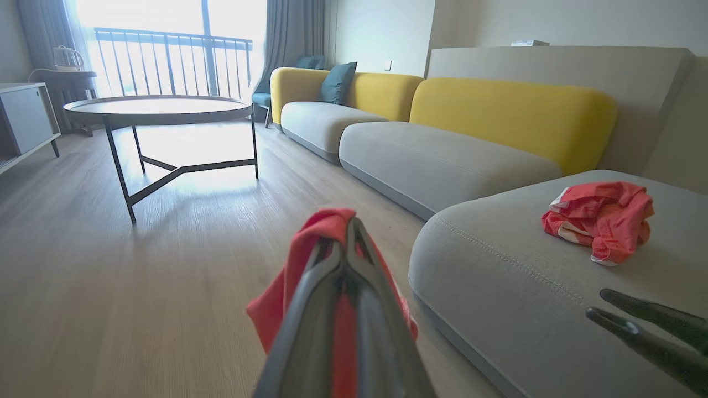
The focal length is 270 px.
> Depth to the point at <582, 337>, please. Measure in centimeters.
40
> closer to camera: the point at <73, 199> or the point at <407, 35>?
point at <73, 199>
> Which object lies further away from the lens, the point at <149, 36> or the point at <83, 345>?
point at <149, 36>
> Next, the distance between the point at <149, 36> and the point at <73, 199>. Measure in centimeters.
218
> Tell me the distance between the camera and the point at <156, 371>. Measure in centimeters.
59
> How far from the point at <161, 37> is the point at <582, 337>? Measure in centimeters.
369
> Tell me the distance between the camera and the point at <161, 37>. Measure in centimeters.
268
